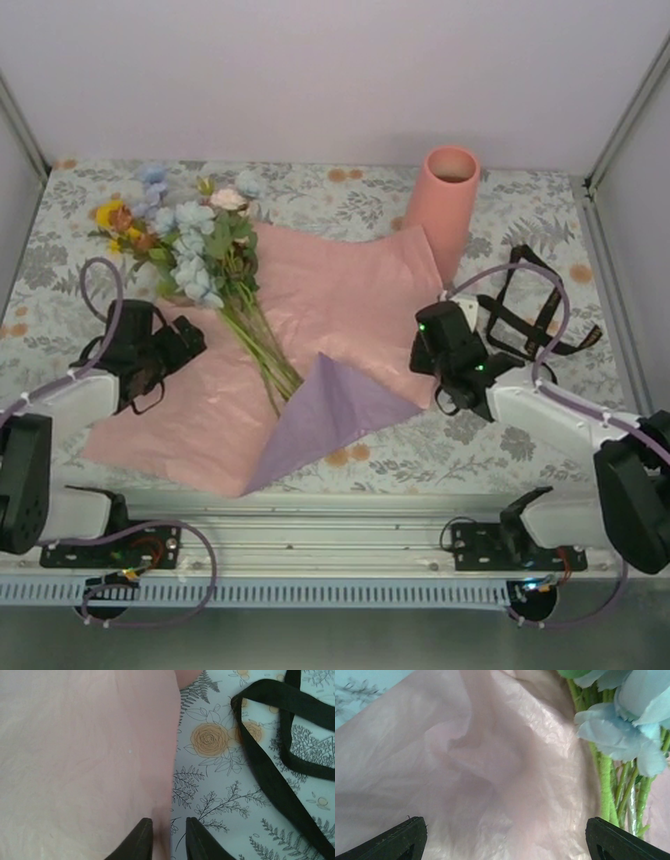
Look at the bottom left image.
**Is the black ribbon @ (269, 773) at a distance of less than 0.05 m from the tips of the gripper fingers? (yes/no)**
No

